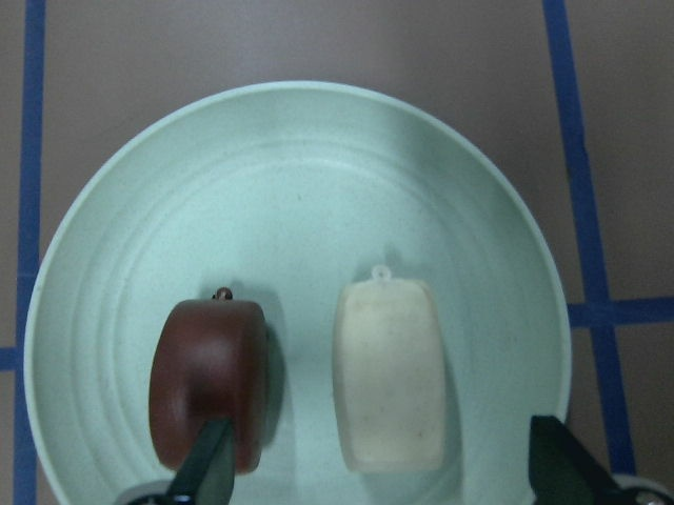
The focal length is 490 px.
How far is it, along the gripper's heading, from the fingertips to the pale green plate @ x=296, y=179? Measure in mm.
57 mm more.

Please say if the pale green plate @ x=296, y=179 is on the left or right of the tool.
Looks like left.

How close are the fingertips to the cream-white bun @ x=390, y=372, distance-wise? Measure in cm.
About 2.0 cm.

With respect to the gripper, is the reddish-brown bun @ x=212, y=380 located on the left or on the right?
Left!

